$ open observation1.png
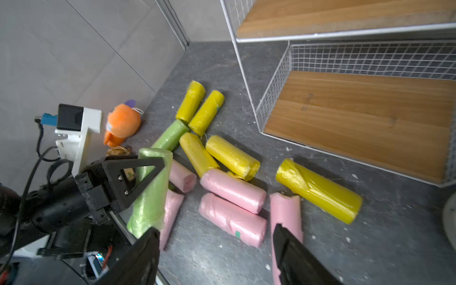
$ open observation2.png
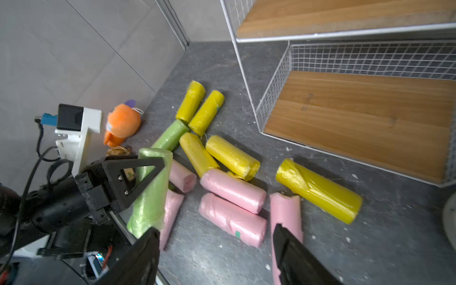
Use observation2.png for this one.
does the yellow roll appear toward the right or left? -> right
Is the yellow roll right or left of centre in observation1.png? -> right
